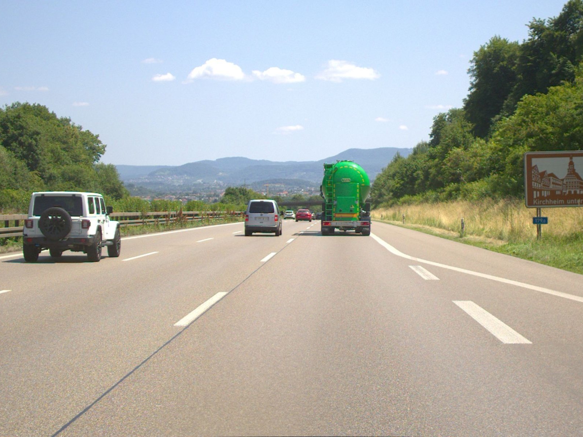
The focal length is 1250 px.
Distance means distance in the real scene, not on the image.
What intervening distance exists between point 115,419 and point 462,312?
31.9ft

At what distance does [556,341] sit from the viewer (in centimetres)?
1391

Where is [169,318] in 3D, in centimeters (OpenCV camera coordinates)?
(-164, 133, 1681)

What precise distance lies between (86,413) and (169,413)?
0.60 meters

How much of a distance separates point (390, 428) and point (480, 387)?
7.30ft

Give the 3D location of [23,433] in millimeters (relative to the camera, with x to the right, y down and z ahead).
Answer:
(-1782, 1420, 8326)

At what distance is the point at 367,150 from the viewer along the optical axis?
6331 centimetres

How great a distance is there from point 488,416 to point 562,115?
6233cm

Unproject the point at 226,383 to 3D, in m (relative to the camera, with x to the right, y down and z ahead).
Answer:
(-0.55, 1.39, 10.58)

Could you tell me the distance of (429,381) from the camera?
1073cm

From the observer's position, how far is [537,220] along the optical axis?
171 ft

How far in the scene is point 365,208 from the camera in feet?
206

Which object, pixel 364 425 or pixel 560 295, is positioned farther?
pixel 560 295

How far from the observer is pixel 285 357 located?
1256cm

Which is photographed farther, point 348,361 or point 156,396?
point 348,361

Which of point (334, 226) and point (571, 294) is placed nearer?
point (571, 294)

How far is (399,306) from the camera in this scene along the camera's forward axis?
18930mm

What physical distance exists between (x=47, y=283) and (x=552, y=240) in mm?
22990

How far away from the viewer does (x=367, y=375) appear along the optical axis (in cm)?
1118

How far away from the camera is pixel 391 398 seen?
970cm

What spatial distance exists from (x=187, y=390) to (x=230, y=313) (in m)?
7.30

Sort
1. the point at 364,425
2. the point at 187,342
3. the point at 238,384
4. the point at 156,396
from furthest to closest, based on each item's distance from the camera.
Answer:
the point at 187,342 → the point at 238,384 → the point at 156,396 → the point at 364,425

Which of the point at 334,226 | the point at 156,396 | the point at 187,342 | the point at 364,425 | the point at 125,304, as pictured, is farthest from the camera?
the point at 334,226
